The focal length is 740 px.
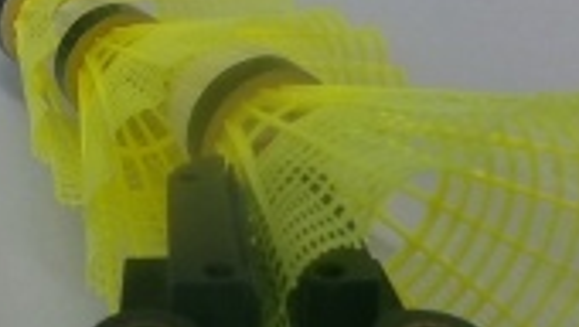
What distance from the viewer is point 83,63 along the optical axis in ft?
0.48

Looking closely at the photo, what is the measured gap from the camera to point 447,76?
0.19 metres

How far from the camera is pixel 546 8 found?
203 millimetres

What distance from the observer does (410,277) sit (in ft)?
0.45

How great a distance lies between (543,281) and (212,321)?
0.07m

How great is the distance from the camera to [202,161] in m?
0.10

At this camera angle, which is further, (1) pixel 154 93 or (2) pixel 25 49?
(2) pixel 25 49

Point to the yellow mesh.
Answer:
(304, 209)

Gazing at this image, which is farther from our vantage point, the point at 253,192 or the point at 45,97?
the point at 45,97

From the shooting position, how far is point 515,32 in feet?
0.65

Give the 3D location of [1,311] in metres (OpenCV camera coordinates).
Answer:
(-0.059, 0.031, 0.145)

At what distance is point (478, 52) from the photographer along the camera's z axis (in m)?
0.19

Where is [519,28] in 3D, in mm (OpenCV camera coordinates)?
(57, -34, 198)

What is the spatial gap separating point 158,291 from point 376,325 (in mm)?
24

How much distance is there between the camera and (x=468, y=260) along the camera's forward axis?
0.441 ft

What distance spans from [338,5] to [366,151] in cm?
11.5

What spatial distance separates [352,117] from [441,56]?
0.10 metres

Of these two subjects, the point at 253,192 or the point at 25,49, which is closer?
the point at 253,192
